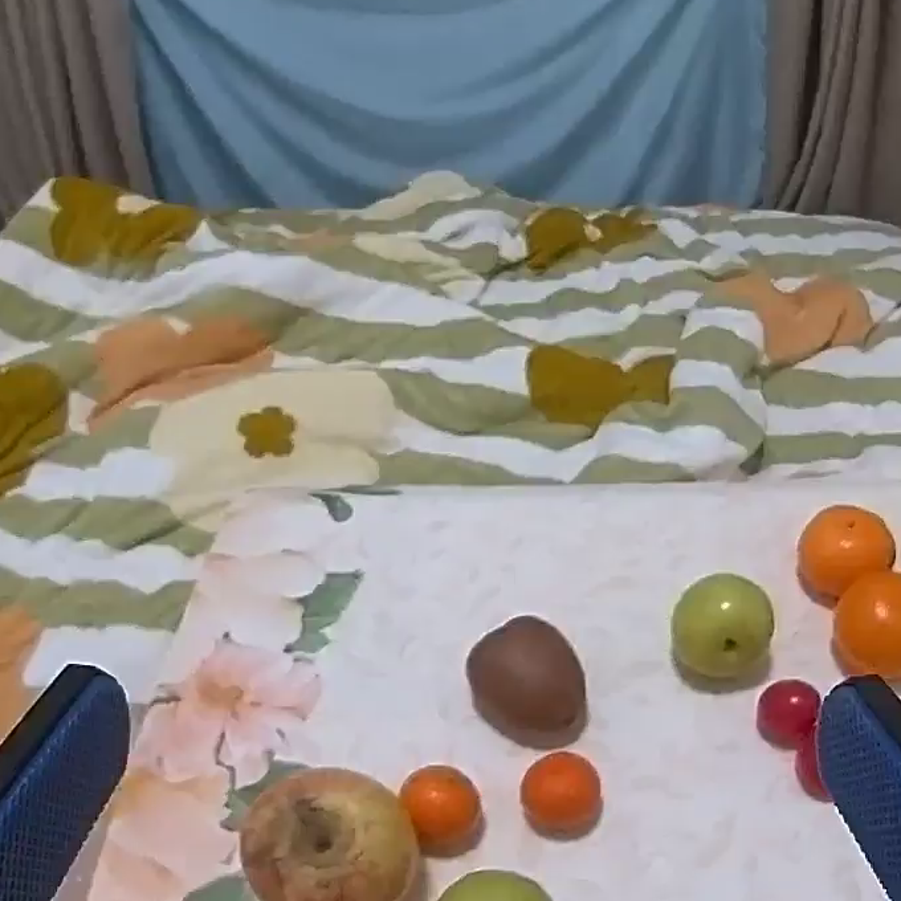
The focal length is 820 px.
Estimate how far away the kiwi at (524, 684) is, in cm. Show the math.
Actual size: about 5.4 cm
Endpoints: (475, 699), (582, 668)
Apparent size = sqrt((582 - 475)^2 + (699 - 668)^2) = 111 px
Depth = focal length * actual size / apparent size = 820 * 5.4 / 111 = 39.9 cm
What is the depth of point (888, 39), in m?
1.295
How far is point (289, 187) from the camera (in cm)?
167.2
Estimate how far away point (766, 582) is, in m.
0.459
